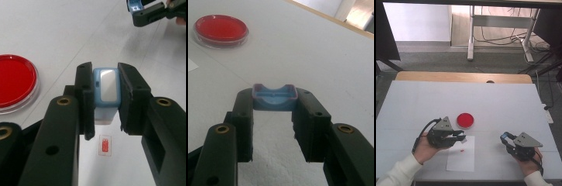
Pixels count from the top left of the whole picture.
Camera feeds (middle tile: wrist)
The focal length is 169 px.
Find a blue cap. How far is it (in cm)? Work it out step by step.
Location: (273, 97)
Edge pixels: (252, 97), (297, 98)
Size in pixels = sqrt((297 - 252)**2 + (98 - 97)**2) = 45 px
Actual size ~ 2.2 cm
Distance from the camera = focal length * actual size / size in pixels = 169 * 2.2 / 45 = 8.3 cm
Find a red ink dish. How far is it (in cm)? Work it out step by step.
Location: (221, 28)
Edge pixels: (194, 31), (248, 31)
Size in pixels = 248 - 194 = 54 px
Actual size ~ 7.5 cm
Distance from the camera = focal length * actual size / size in pixels = 169 * 7.5 / 54 = 23.5 cm
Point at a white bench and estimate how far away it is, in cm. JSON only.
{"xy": [342, 66], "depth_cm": 25.4}
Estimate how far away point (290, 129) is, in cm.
16.0
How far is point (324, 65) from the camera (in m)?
0.247
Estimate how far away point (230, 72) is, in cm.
20.3
